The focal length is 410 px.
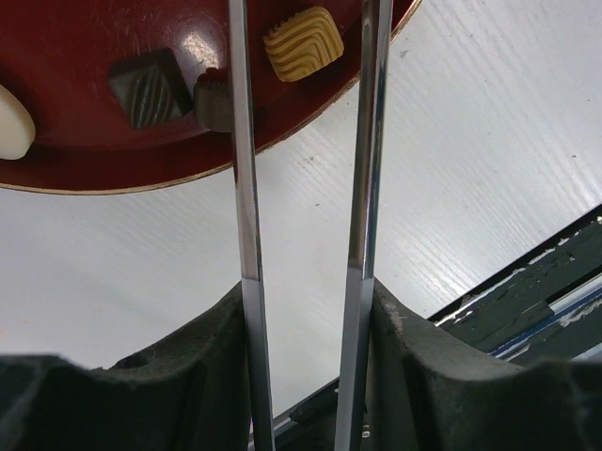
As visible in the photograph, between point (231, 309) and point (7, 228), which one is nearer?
point (231, 309)

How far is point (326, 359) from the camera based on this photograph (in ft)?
0.959

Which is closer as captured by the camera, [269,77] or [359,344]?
[359,344]

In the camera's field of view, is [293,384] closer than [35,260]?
No

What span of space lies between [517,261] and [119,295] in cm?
24.7

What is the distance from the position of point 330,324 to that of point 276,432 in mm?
134

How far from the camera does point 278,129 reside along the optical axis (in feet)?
0.557

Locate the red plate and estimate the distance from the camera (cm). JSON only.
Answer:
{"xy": [60, 160], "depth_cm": 18.5}

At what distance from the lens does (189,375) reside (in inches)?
2.40

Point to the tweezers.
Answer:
(363, 188)

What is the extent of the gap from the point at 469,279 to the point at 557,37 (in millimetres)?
144

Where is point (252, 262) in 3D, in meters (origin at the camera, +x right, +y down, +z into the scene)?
(-0.016, 0.013, 0.140)

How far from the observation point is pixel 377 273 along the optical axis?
9.83 inches

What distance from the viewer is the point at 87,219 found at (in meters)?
0.215

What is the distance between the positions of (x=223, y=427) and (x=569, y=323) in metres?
0.291

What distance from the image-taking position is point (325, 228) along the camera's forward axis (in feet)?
0.749

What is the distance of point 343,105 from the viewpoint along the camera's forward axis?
0.624 feet

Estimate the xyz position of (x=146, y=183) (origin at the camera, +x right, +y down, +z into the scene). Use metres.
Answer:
(-0.067, -0.018, 0.178)

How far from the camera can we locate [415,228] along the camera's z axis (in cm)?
23.3
